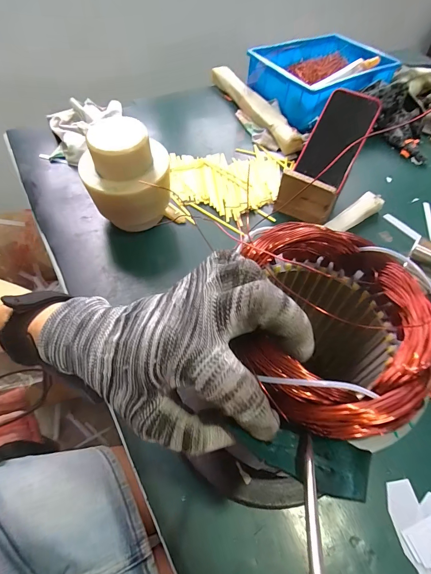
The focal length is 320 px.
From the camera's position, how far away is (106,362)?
0.576ft

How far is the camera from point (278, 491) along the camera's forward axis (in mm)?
269

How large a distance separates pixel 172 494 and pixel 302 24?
179.0 centimetres

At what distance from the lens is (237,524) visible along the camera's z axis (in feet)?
0.901

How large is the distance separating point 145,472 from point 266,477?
0.107 metres

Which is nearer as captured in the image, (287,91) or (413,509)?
(413,509)

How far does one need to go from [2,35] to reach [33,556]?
4.806 ft

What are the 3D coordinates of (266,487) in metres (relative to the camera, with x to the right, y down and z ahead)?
(0.044, 0.172, 0.273)

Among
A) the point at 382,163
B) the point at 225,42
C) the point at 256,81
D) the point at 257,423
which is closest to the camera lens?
the point at 257,423

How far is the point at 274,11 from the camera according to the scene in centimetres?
132.2

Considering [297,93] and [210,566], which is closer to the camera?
[210,566]

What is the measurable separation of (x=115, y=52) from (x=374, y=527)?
5.036 ft

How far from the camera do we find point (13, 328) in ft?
0.698

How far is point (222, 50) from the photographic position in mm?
1435

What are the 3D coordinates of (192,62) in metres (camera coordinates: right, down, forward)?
(-0.104, -1.029, 1.454)

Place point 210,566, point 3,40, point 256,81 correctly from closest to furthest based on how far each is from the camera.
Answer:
1. point 210,566
2. point 256,81
3. point 3,40

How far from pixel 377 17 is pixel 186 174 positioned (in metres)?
1.486

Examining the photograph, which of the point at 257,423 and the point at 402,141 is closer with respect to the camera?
the point at 257,423

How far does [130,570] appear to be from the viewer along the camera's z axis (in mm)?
375

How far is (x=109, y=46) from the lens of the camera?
1216 millimetres

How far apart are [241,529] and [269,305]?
236mm

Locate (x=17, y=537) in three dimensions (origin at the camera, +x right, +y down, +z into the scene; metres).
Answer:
(-0.224, 0.284, 0.359)

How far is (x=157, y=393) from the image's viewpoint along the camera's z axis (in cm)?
17.0
